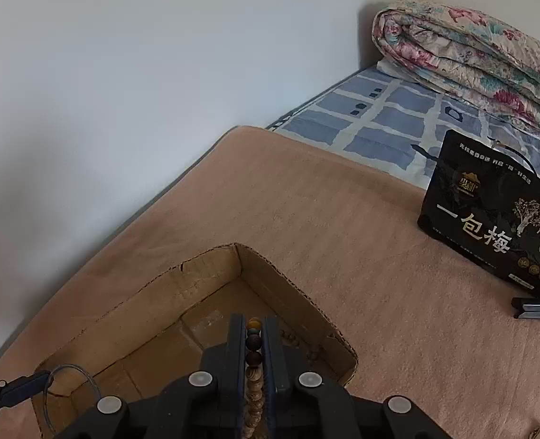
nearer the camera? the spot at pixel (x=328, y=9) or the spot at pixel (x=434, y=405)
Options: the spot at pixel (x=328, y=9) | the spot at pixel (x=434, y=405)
the spot at pixel (x=434, y=405)

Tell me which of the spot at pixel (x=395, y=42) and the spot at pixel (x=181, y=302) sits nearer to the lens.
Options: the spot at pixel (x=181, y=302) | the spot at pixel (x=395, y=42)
the spot at pixel (x=181, y=302)

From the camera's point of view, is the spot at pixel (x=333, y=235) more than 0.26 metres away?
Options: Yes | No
Yes

